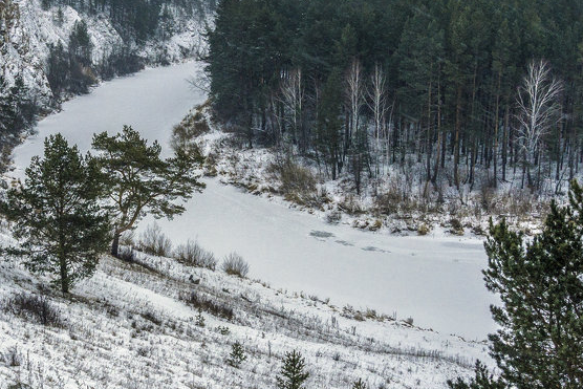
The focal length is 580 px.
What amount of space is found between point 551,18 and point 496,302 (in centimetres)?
3898

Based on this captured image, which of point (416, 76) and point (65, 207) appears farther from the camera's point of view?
point (416, 76)

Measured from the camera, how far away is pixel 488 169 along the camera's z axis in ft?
191

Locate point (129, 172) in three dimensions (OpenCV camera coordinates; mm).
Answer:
(-8933, -1138, 31347)

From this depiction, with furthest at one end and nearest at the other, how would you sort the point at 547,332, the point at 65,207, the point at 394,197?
the point at 394,197 > the point at 65,207 > the point at 547,332

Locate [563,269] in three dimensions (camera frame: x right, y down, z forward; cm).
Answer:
(401, 119, 926)

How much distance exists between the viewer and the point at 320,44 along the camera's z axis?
6616 cm

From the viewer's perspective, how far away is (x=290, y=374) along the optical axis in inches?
612

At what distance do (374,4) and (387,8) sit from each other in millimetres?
8796

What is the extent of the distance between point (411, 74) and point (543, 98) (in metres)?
10.9

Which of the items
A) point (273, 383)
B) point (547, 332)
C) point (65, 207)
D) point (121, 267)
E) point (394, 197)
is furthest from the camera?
point (394, 197)

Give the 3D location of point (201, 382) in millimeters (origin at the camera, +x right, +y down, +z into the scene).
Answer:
(-2283, 4764, 14095)

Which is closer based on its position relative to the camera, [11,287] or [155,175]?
[11,287]

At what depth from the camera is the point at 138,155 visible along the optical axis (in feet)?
101

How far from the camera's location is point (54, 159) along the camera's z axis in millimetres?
21058

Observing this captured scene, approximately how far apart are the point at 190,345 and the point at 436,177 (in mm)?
41876

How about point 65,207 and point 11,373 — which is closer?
point 11,373

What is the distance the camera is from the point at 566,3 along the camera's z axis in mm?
67902

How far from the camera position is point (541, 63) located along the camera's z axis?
52201mm

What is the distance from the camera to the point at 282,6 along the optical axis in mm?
75072

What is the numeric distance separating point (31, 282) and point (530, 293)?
19686 mm

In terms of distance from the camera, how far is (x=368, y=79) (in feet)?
211

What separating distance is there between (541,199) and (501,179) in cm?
456
